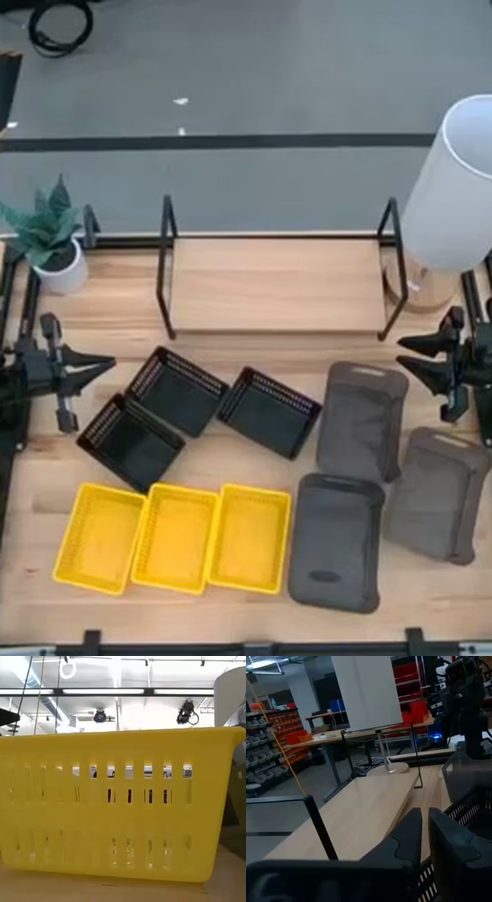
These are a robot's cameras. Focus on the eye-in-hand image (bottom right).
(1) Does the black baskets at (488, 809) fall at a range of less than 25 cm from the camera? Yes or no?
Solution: no
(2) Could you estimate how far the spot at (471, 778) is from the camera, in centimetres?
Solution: about 43.6 cm
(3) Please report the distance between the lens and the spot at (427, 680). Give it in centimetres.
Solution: about 334.2 cm
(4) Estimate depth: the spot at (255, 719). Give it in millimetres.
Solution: about 3909 mm
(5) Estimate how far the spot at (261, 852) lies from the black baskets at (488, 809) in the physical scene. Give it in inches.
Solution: about 86.9 in
